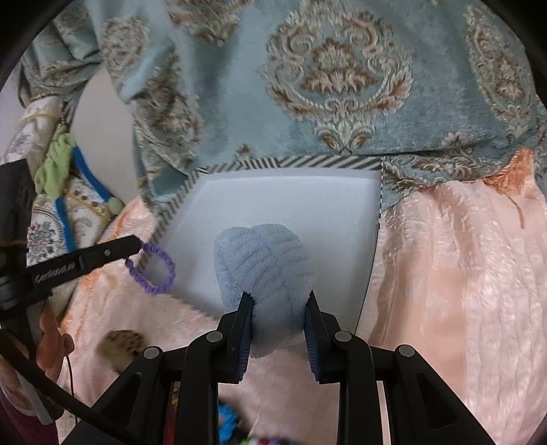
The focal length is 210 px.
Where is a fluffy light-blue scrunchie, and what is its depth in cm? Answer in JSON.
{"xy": [263, 259], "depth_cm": 11.4}
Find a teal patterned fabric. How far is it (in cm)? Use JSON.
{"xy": [325, 85], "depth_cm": 22.0}
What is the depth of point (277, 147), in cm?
29.4
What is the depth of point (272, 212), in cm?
28.2
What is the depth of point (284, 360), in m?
0.174
